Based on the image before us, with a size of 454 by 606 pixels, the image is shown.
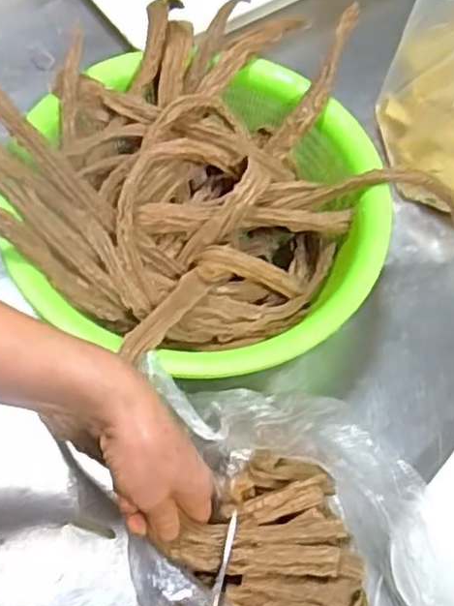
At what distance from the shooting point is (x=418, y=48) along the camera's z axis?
637 millimetres

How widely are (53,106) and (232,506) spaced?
0.333m

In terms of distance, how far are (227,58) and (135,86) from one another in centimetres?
8.0

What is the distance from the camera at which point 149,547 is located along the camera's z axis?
0.451m

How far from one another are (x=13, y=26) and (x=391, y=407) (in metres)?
0.538

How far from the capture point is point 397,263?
2.040 ft

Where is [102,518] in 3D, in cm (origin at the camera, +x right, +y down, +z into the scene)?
(-9.2, 16.0, 51.2)

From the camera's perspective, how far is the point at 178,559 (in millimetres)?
438

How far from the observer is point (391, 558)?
1.552 ft

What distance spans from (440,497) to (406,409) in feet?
0.279

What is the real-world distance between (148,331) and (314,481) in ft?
0.502

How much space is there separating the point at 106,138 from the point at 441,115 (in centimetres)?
30.0

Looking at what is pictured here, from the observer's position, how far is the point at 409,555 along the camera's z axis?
16.59 inches

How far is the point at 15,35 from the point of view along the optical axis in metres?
0.716

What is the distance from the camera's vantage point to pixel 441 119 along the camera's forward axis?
24.54 inches

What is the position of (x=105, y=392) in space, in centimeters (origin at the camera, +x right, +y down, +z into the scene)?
(-6.5, 4.8, 37.3)

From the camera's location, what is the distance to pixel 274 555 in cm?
43.7

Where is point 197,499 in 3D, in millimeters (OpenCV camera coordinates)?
(-18, 123, 430)
